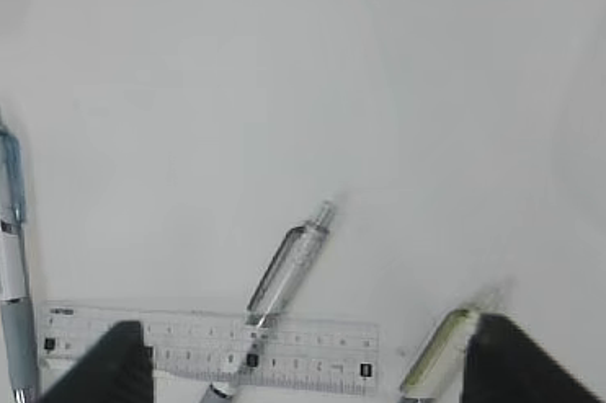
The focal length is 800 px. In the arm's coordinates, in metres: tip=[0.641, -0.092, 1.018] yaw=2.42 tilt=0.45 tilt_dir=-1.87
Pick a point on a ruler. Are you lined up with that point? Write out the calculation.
Ruler: at (211, 346)
Spot straight below the gripper: (396, 223)
Offset right in the image ~ -0.081 m
Offset up in the image ~ -0.054 m
Image right, in the arm's axes = (cos(yaw), sin(yaw)) = (cos(2.42), sin(2.42)) = (-0.751, 0.661)
Image up, in the arm's axes = (-sin(yaw), cos(yaw)) = (-0.661, -0.751)
Move = offset right * image right + offset up * image up = -0.081 * (-0.751, 0.661) + (-0.054) * (-0.661, -0.751) = (0.097, -0.013) m
Target = tip + move = (0.641, -0.092) + (0.097, -0.013) = (0.738, -0.105) m
Distance to move = sqrt(0.097**2 + (-0.013)**2) = 0.098 m
Lined up (within 0.02 m)? 0.098 >= 0.02, so no
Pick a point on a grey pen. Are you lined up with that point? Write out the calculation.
Grey pen: at (245, 343)
Spot straight below the gripper: (396, 223)
Offset right in the image ~ -0.064 m
Offset up in the image ~ -0.051 m
Image right, in the arm's axes = (cos(yaw), sin(yaw)) = (cos(2.42), sin(2.42)) = (-0.751, 0.661)
Image up, in the arm's axes = (-sin(yaw), cos(yaw)) = (-0.661, -0.751)
Move = offset right * image right + offset up * image up = -0.064 * (-0.751, 0.661) + (-0.051) * (-0.661, -0.751) = (0.082, -0.004) m
Target = tip + move = (0.641, -0.092) + (0.082, -0.004) = (0.723, -0.096) m
Distance to move = sqrt(0.082**2 + (-0.004)**2) = 0.082 m
Lined up (within 0.02 m)? 0.082 >= 0.02, so no
